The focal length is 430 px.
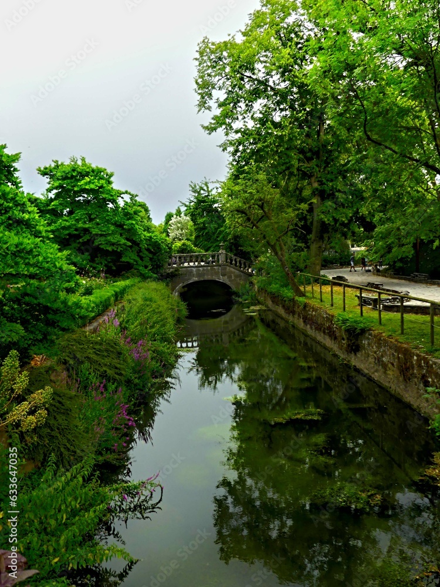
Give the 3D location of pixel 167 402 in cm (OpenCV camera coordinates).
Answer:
(-155, 323, 1259)

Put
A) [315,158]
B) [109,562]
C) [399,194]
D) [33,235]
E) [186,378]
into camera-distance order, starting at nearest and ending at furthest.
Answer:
[109,562] < [33,235] < [399,194] < [186,378] < [315,158]

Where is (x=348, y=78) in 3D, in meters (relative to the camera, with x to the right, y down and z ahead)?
(3.53, -5.88, 11.71)

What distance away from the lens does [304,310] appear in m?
20.5

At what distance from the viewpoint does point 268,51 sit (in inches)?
866

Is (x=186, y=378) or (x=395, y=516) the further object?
(x=186, y=378)

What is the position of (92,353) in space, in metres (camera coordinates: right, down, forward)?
(-2.98, 1.41, 9.98)

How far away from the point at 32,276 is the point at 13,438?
2748 millimetres

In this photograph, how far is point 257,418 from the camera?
10.9 m

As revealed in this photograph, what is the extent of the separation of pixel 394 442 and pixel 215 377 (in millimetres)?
7056

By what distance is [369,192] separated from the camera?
1399 centimetres

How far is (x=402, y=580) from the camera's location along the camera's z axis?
5258 millimetres

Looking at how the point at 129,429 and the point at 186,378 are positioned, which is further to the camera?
the point at 186,378

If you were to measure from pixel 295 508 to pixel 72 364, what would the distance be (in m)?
5.41

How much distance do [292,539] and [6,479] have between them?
157 inches

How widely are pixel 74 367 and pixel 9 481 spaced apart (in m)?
4.58

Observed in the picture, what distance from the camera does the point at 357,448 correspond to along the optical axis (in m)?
9.11

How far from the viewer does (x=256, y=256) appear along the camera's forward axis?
39.2 meters

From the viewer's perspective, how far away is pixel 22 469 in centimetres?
574

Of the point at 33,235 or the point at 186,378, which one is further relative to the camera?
the point at 186,378

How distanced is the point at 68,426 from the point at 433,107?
1039cm

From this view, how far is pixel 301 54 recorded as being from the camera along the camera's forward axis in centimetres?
2116

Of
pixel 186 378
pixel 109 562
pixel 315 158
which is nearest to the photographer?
pixel 109 562
